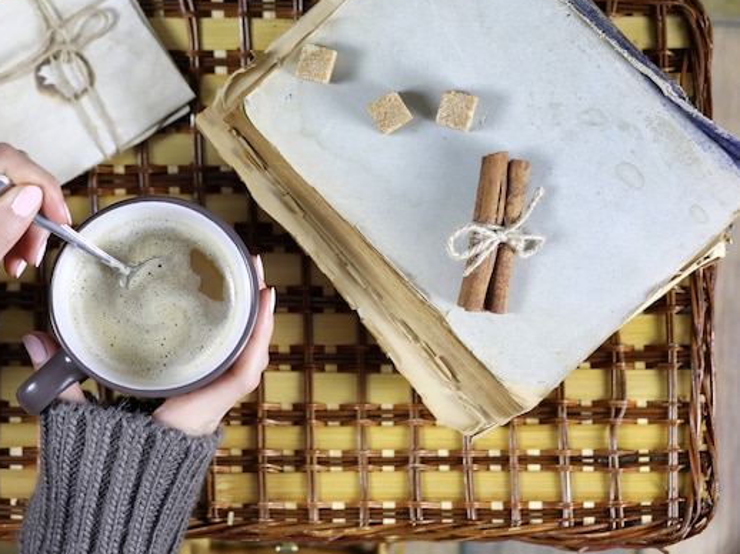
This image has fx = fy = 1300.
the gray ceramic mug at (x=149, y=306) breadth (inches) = 4
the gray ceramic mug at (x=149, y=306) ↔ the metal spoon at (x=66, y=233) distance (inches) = 2
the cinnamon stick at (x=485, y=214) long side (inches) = 3
